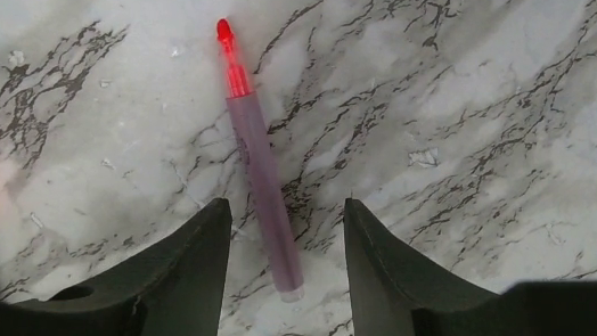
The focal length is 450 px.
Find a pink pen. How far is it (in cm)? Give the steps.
Position in the image: (244, 109)
Edges: (221, 20), (295, 299)
Span in pixels = √((295 − 221)² + (299 − 20)²) = 289 px
Actual span ≈ 11.2 cm
Depth = focal length × actual span / span in pixels = 450 × 11.2 / 289 = 17.4 cm
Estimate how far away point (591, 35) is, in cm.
16.2
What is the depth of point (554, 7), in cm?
15.8
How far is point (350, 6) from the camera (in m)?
0.15
